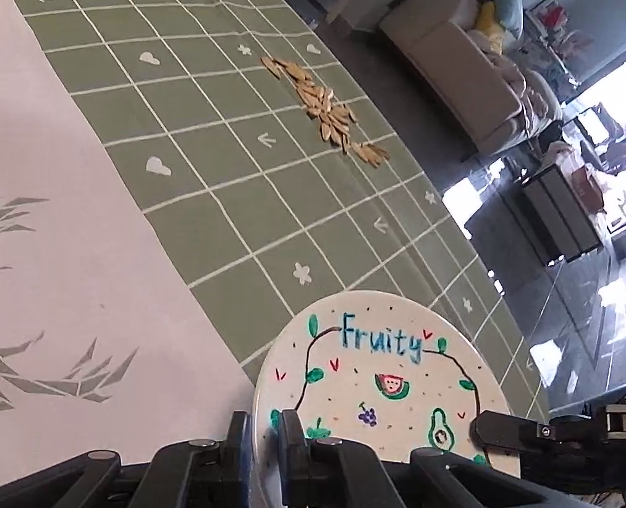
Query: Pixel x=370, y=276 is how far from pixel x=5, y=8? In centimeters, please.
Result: 33.2 centimeters
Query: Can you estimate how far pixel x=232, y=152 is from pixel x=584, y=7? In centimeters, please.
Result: 498.1 centimeters
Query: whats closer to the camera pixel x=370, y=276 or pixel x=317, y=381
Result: pixel x=317, y=381
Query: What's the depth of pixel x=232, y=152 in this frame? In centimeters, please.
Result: 29.9 centimeters
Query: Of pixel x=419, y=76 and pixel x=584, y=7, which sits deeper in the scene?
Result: pixel x=584, y=7
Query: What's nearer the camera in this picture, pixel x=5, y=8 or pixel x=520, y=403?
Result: pixel x=5, y=8
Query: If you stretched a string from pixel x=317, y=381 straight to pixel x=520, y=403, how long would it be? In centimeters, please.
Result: 27.2 centimeters
